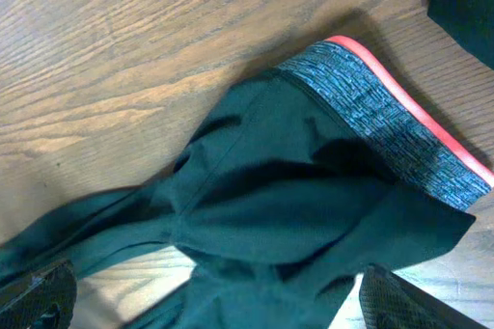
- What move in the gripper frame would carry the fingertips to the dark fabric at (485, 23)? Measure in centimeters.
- Shift 17.1cm to the right, 7.5cm up and 15.0cm forward.
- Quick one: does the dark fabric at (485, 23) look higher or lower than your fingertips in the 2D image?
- The dark fabric at (485, 23) is higher in the 2D image.
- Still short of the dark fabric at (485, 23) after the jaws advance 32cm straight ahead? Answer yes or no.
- No.
